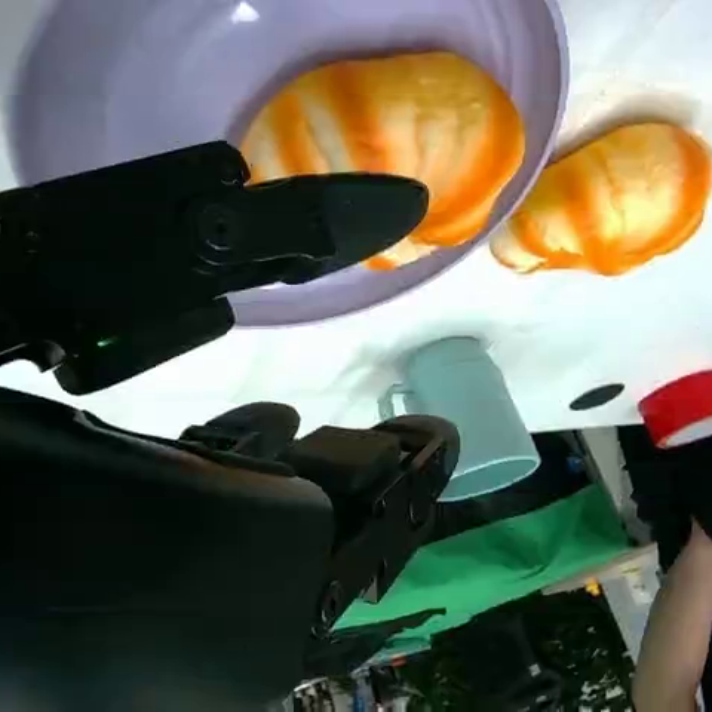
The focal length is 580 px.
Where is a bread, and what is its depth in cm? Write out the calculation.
Location: (426, 117)
Endpoints: (303, 74), (487, 215)
Span in pixels = √((487 - 303)² + (215 - 74)²) = 232 px
Actual span ≈ 8.1 cm
Distance = focal length · actual span / span in pixels = 580 · 8.1 / 232 = 20.2 cm
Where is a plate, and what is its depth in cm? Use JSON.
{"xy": [123, 80], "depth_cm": 18.7}
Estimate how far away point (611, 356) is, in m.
0.503
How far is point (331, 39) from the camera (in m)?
0.191
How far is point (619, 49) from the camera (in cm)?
22.8
